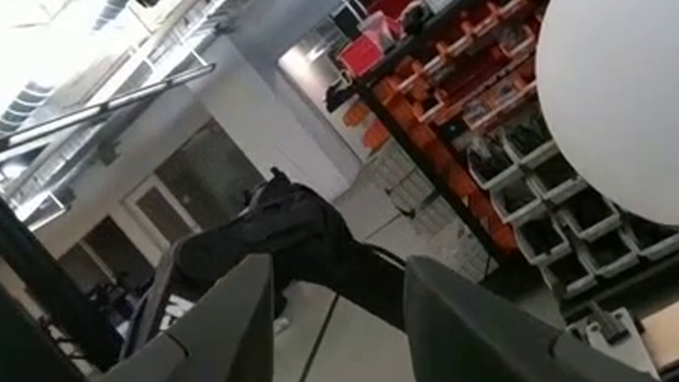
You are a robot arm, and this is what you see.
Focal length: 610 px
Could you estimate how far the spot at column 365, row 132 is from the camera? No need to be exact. 272 centimeters
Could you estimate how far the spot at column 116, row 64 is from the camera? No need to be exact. 506 centimeters
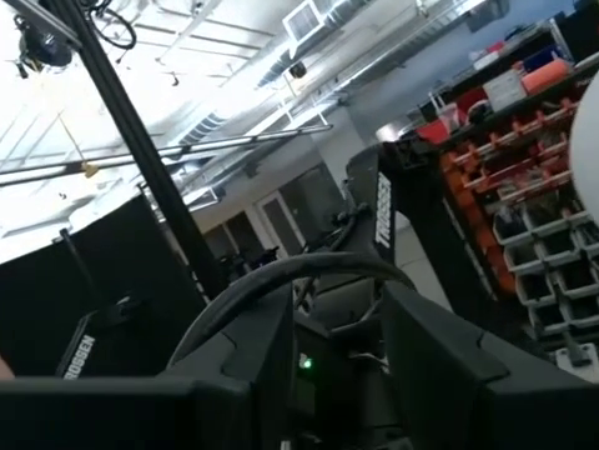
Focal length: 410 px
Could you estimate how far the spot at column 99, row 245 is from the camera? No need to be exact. 213 centimeters
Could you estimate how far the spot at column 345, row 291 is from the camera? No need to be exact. 32 centimeters
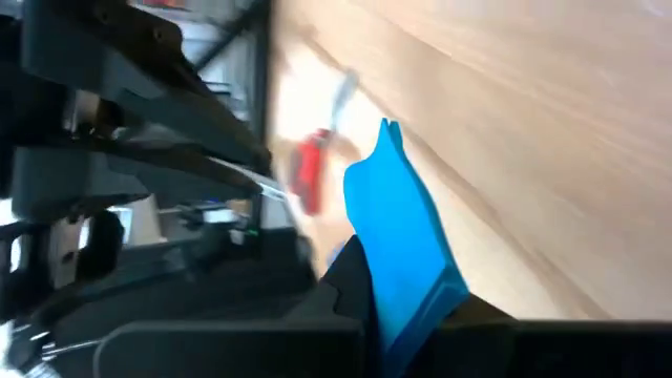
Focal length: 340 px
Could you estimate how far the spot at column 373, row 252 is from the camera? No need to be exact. 8 centimeters
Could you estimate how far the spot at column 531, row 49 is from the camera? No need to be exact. 13 centimeters
